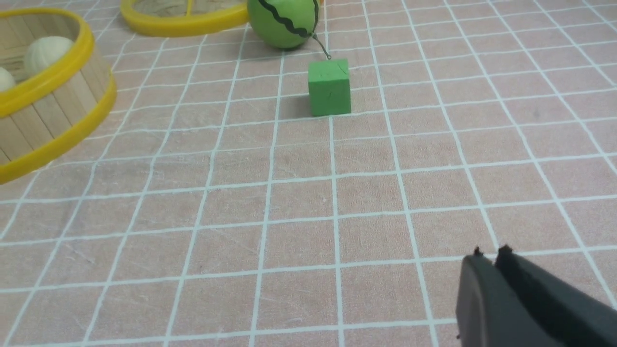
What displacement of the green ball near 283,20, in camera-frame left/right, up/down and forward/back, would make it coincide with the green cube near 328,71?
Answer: right: 0.044 metres, down: 0.068 metres, back: 0.067 metres
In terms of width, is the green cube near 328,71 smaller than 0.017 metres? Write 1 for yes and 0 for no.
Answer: 0
